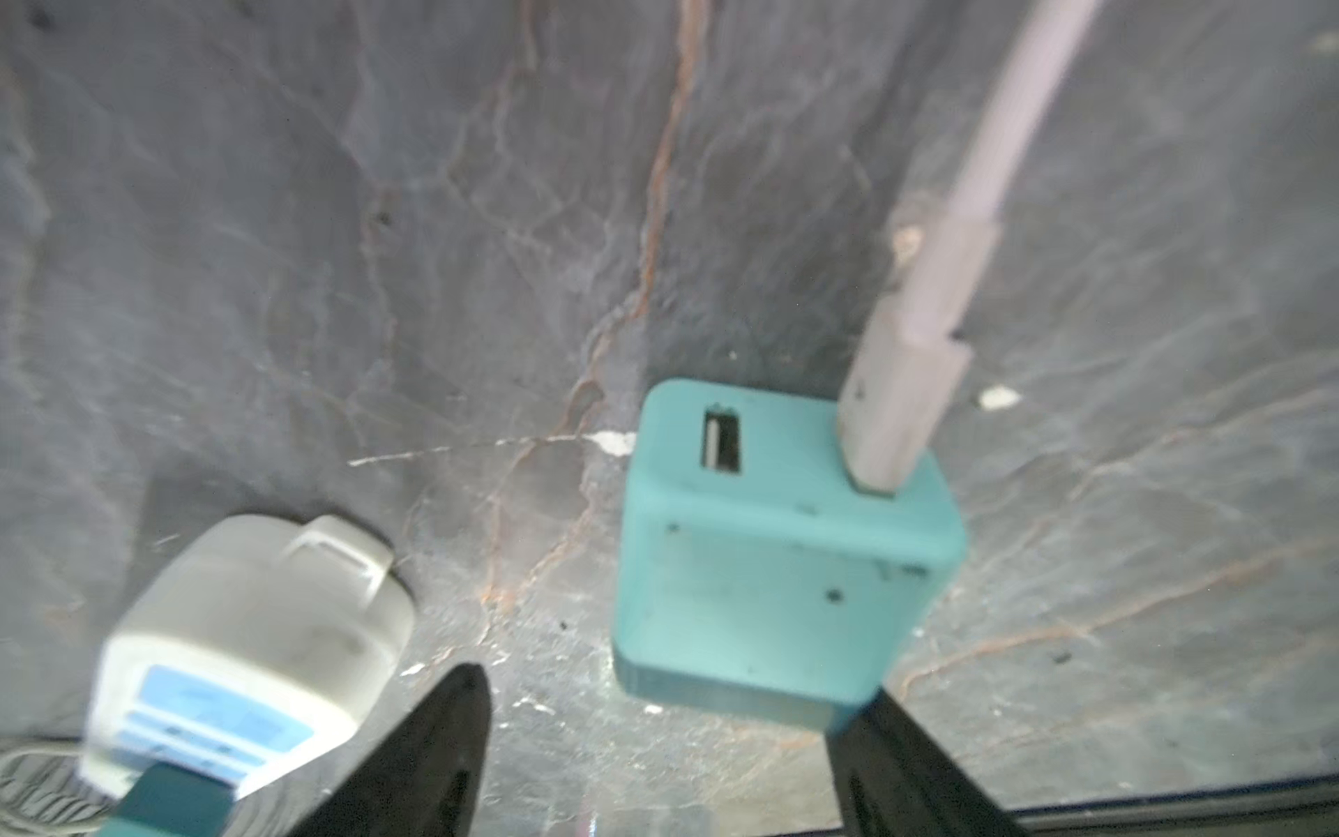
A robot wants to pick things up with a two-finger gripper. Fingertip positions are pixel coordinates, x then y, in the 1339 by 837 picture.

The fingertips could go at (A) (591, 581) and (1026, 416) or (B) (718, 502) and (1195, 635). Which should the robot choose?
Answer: A

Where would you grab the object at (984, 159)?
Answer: [[573, 383], [1002, 469]]

